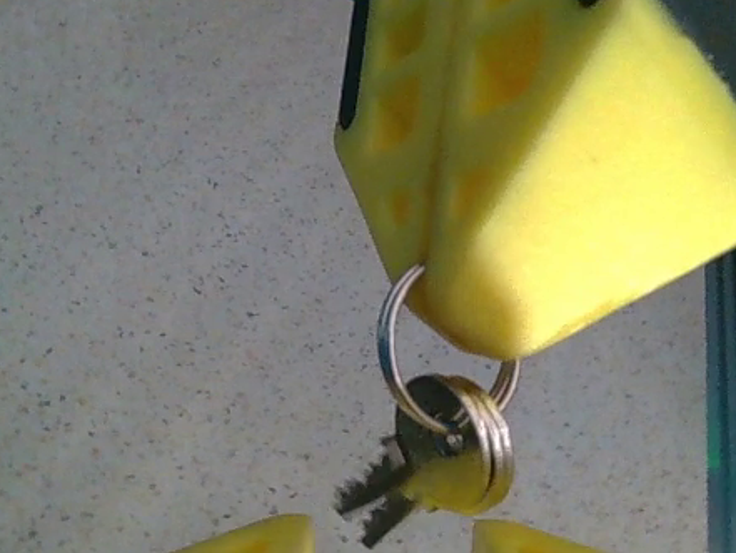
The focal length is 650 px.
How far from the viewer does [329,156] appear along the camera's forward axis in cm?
47.2

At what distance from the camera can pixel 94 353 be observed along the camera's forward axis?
1.033 feet

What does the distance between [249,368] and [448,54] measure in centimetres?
27.5

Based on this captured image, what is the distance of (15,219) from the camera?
350 mm

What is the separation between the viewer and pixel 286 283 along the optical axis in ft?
1.25

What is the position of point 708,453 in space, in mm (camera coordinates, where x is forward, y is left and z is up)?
(402, -218, -113)

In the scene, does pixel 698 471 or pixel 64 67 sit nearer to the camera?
pixel 698 471

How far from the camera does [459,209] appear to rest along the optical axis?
7.1cm

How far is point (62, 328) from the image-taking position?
318 millimetres

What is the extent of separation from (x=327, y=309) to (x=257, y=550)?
30.2 centimetres

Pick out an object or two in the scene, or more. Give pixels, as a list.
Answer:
- silver key ring [408, 324]

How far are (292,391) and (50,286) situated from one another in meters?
0.13

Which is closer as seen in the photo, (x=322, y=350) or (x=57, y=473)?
(x=57, y=473)

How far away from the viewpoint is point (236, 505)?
288 millimetres

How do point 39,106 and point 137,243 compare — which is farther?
point 39,106

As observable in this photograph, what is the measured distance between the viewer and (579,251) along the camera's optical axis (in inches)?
2.74

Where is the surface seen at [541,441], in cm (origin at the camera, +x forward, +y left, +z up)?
(36.6, -10.0, -9.5)

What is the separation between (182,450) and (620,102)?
276 mm
